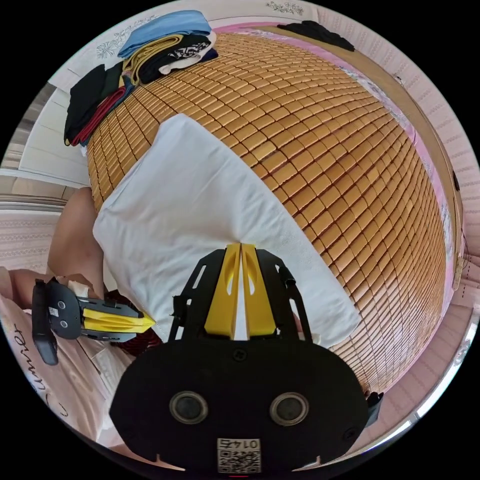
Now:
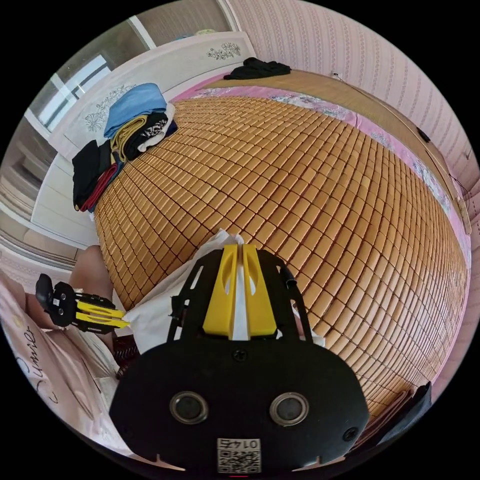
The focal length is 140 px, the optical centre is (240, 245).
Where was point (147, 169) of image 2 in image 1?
[169, 94]
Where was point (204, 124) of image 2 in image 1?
[257, 60]
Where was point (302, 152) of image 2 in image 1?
[371, 145]
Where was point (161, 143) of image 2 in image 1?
[193, 67]
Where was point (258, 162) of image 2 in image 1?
[328, 132]
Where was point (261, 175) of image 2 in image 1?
[329, 149]
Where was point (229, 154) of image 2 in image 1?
[294, 107]
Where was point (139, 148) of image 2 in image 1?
[161, 69]
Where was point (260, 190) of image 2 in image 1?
[327, 168]
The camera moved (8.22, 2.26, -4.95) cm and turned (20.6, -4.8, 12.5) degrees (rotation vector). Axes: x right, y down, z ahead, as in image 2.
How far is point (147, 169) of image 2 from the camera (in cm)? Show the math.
In image 1: (169, 94)
Lens distortion: too large to triangulate
Depth: about 31.9 cm
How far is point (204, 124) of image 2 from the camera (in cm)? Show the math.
In image 1: (257, 60)
Lens distortion: too large to triangulate
Depth: about 32.8 cm
